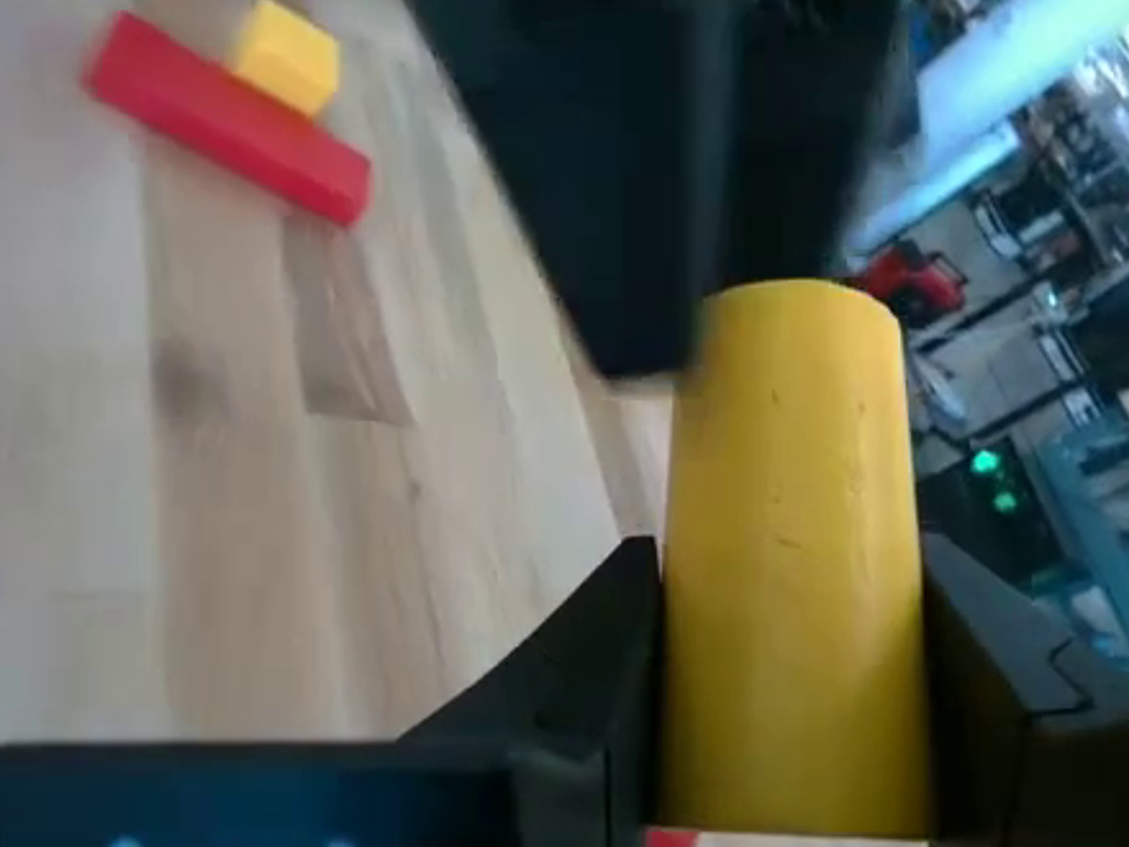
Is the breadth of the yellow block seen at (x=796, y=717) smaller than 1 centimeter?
nope
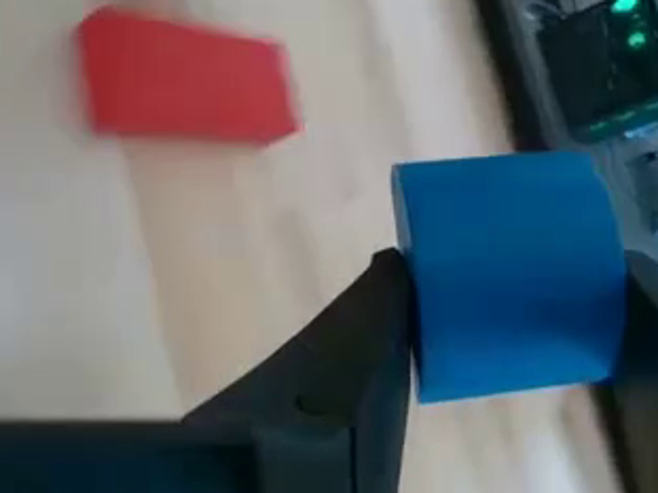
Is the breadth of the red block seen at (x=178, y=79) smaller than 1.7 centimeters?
nope
